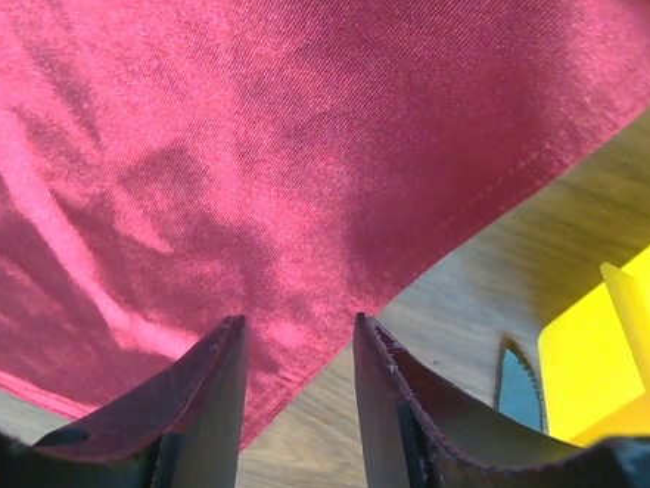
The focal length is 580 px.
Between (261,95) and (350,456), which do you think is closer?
(261,95)

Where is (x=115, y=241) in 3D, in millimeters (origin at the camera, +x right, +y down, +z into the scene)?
(-63, -1, 171)

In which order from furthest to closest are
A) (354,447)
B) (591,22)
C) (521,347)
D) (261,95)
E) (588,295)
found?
1. (354,447)
2. (521,347)
3. (588,295)
4. (261,95)
5. (591,22)

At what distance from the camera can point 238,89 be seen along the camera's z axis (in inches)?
5.42

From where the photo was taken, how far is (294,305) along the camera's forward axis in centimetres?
17.9

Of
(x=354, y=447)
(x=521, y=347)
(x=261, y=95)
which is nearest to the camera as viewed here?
(x=261, y=95)

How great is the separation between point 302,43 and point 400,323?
0.294ft

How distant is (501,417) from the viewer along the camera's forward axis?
3.25 inches

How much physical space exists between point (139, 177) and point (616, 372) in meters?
0.127

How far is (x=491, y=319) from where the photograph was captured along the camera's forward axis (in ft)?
0.569

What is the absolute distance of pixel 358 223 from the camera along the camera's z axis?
0.157 meters

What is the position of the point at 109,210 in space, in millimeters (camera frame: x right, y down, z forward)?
(-62, -10, 165)

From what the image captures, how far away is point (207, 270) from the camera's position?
0.572 ft

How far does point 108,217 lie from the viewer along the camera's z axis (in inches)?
6.54

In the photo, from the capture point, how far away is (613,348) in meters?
0.136

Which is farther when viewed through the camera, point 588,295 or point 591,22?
point 588,295

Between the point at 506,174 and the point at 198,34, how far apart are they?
0.078 metres

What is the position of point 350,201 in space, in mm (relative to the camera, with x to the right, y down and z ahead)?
(6, -11, 153)

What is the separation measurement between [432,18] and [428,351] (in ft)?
0.341

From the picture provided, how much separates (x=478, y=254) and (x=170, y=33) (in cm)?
9.6

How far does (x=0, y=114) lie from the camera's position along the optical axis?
0.149 meters

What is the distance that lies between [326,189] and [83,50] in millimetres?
68

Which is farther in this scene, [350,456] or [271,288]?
[350,456]
